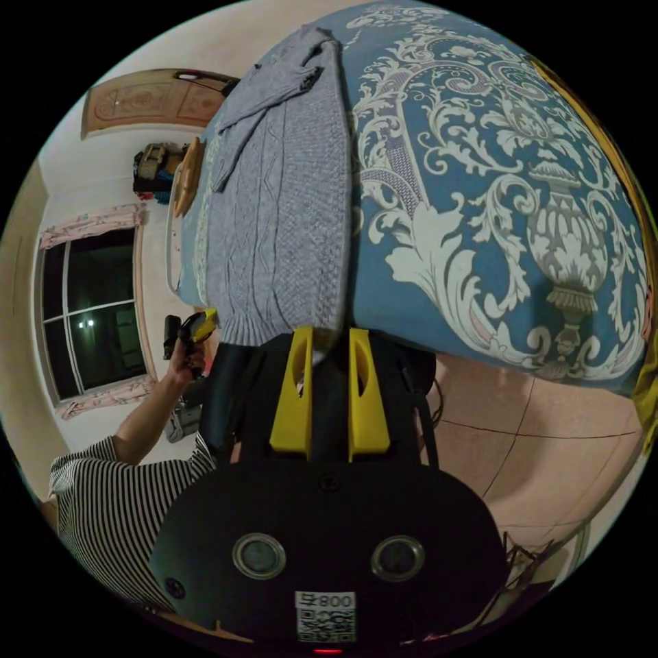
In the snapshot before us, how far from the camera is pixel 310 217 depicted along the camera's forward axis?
23.4cm

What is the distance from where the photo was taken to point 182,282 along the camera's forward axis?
1121 millimetres

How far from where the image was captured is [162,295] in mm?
2897

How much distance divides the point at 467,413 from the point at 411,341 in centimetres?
87.9

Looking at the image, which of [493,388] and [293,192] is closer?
[293,192]

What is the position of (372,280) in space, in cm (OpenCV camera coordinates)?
(5.1, -6.0, 20.8)

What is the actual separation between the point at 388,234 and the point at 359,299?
0.081 meters

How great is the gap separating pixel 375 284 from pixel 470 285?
0.325 ft

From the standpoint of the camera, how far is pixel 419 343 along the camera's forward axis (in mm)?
200

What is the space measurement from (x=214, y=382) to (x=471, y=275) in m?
0.527

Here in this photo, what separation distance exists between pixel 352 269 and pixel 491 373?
850 mm

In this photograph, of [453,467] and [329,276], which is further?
[453,467]

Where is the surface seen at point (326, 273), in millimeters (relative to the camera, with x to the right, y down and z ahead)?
(-1, -74, 228)

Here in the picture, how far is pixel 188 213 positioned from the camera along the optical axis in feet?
3.137

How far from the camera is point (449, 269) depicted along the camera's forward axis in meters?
0.149

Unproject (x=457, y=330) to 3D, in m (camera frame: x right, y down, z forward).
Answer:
(0.125, -0.004, 0.161)

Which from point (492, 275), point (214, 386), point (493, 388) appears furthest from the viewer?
point (493, 388)

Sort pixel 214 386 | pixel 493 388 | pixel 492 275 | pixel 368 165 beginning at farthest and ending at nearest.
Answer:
pixel 493 388 > pixel 214 386 > pixel 368 165 > pixel 492 275

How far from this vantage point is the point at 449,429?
813mm

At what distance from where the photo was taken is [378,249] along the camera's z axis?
0.647ft

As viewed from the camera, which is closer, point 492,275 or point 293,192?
point 492,275

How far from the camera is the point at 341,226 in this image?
20.7 centimetres

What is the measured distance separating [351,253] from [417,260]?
0.083m
